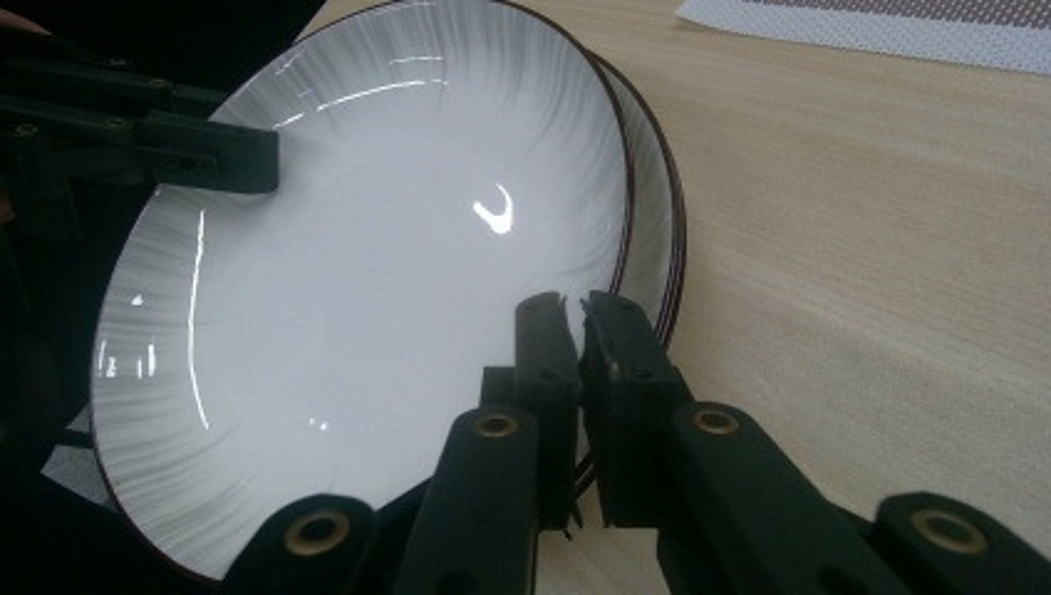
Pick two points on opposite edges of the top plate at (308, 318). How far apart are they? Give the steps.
Physical size ≈ 19.7 cm
Edge pixels: (119, 502), (568, 40)
Size in the image = √((568 - 119)² + (502 - 40)²) = 644 px
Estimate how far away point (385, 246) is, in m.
0.20
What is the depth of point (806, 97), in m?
0.17
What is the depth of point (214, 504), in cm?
16.5
